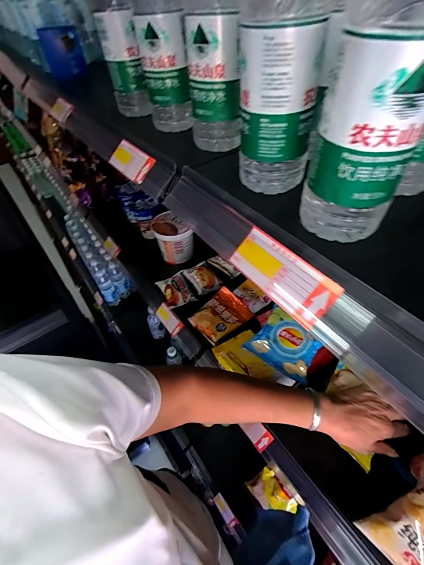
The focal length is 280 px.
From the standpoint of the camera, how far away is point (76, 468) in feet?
0.68

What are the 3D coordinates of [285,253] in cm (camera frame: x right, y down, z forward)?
(5.9, -2.3, 22.3)

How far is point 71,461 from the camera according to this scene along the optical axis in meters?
0.21

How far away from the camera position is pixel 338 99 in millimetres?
164

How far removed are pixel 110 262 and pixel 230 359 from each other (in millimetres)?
923

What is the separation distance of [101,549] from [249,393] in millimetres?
250

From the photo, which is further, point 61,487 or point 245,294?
point 245,294

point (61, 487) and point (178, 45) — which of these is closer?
point (61, 487)

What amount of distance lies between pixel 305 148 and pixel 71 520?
332 mm

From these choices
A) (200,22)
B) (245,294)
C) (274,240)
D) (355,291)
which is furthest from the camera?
(245,294)

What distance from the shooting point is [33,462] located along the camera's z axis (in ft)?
0.61

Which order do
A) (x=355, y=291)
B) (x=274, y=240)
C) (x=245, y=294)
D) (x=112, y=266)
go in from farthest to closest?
(x=112, y=266) → (x=245, y=294) → (x=274, y=240) → (x=355, y=291)

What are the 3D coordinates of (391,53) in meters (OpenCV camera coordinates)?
(0.087, -0.112, 0.136)

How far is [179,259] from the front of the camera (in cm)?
76.1

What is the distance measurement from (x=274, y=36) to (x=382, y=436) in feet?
1.65

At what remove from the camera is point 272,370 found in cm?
51.3

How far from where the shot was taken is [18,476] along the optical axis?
17.7cm

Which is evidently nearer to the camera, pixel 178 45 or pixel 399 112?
pixel 399 112

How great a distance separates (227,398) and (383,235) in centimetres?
30.6

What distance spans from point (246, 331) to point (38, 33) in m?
0.75

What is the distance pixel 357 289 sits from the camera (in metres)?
0.19

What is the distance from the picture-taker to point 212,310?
637 mm

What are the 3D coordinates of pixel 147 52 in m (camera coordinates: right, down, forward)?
(-0.076, -0.272, 0.330)
